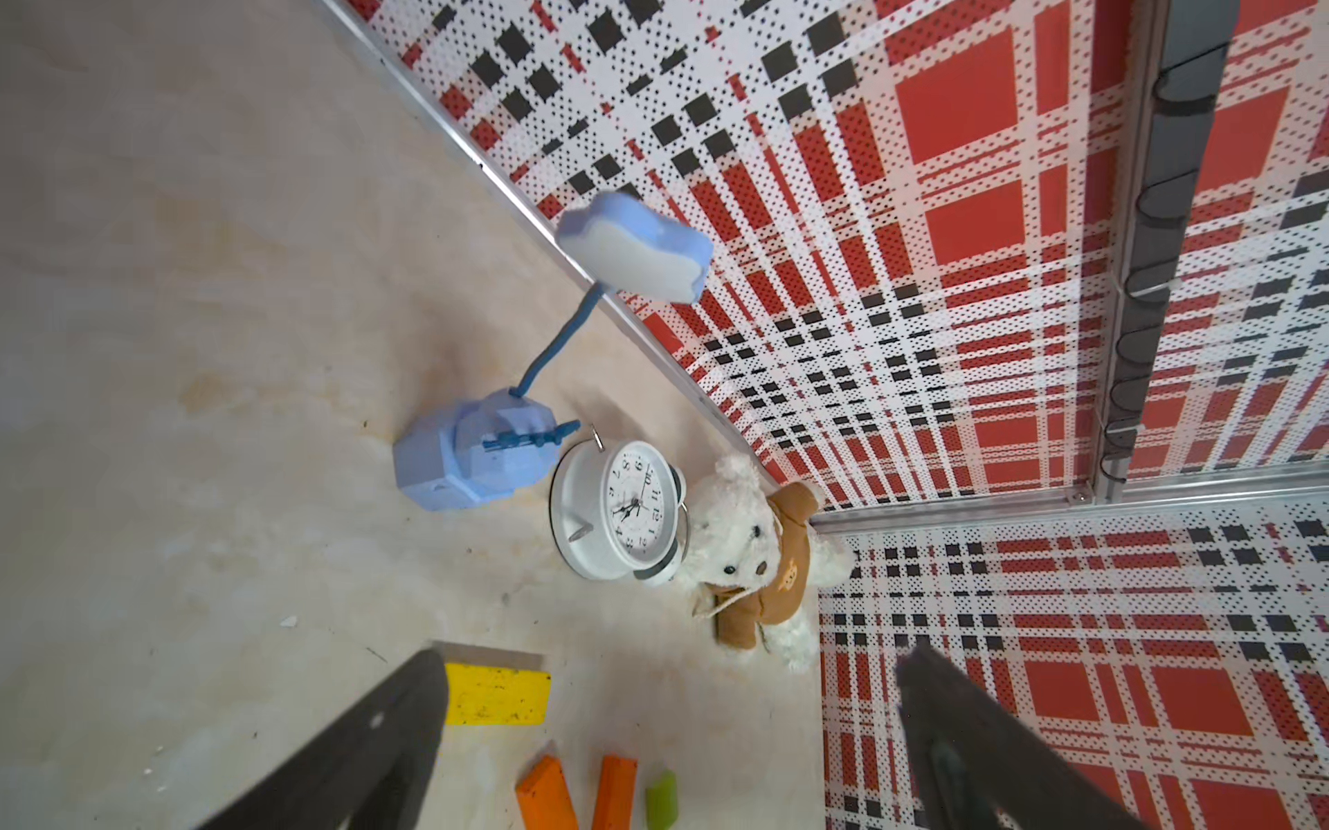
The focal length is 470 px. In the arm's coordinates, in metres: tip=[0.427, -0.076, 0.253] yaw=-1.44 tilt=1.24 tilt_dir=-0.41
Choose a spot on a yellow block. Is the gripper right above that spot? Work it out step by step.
Yellow block: at (491, 696)
Where the gripper would land: (245, 675)
Gap right in the picture ≈ 0.125 m
Gap up in the picture ≈ -0.011 m
Picture right, in the arm's axes = (cos(yaw), sin(yaw)) = (cos(-1.44), sin(-1.44)) = (0.130, -0.991)
Picture up, in the arm's axes = (-sin(yaw), cos(yaw)) = (0.991, 0.130)
Move = gap right × picture right + gap up × picture up = 0.125 × (0.130, -0.991) + (-0.011) × (0.991, 0.130) = (0.005, -0.125) m
Goal = tip + move = (0.427, -0.076) + (0.005, -0.125) = (0.432, -0.201) m
Length of the move = √(0.005² + (-0.125)²) = 0.125 m
Lined up (within 0.02 m)? 0.125 ≥ 0.02, so no
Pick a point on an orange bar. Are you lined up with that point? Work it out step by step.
Orange bar: at (620, 768)
Where the gripper would land: (245, 675)
Gap right in the picture ≈ 0.262 m
Gap up in the picture ≈ -0.064 m
Picture right, in the arm's axes = (cos(yaw), sin(yaw)) = (cos(-1.44), sin(-1.44)) = (0.130, -0.991)
Picture up, in the arm's axes = (-sin(yaw), cos(yaw)) = (0.991, 0.130)
Move = gap right × picture right + gap up × picture up = 0.262 × (0.130, -0.991) + (-0.064) × (0.991, 0.130) = (-0.029, -0.268) m
Goal = tip + move = (0.427, -0.076) + (-0.029, -0.268) = (0.398, -0.344) m
Length of the move = √((-0.029)² + (-0.268)²) = 0.270 m
Lined up (within 0.02 m)? 0.270 ≥ 0.02, so no
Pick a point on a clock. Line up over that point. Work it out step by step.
Clock: at (616, 494)
Where the gripper would land: (245, 675)
Gap right in the picture ≈ 0.191 m
Gap up in the picture ≈ 0.121 m
Picture right, in the arm's axes = (cos(yaw), sin(yaw)) = (cos(-1.44), sin(-1.44)) = (0.130, -0.991)
Picture up, in the arm's axes = (-sin(yaw), cos(yaw)) = (0.991, 0.130)
Move = gap right × picture right + gap up × picture up = 0.191 × (0.130, -0.991) + 0.121 × (0.991, 0.130) = (0.145, -0.174) m
Goal = tip + move = (0.427, -0.076) + (0.145, -0.174) = (0.572, -0.250) m
Length of the move = √(0.145² + (-0.174)²) = 0.226 m
Already lined up (within 0.02 m)? 0.226 ≥ 0.02, so no
